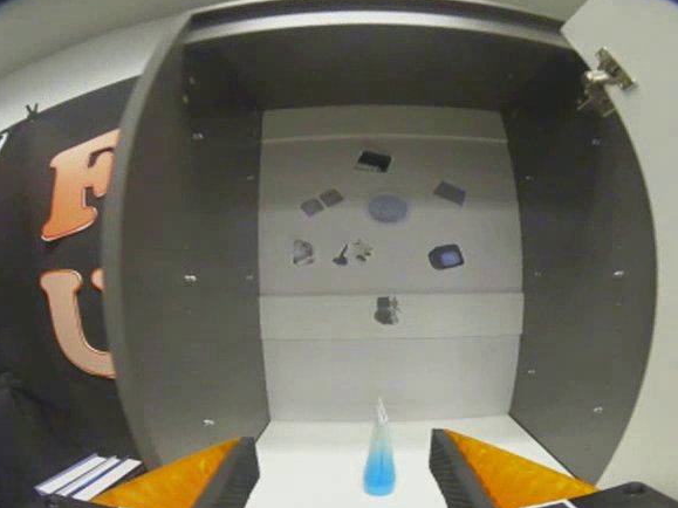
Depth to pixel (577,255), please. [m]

The depth is 0.333m.

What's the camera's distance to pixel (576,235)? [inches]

Estimated at 13.2in.

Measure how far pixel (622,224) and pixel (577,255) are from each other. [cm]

roughly 8.4cm

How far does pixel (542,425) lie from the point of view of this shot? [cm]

The depth is 35.0cm.

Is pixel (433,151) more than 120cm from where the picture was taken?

No

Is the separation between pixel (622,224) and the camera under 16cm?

No

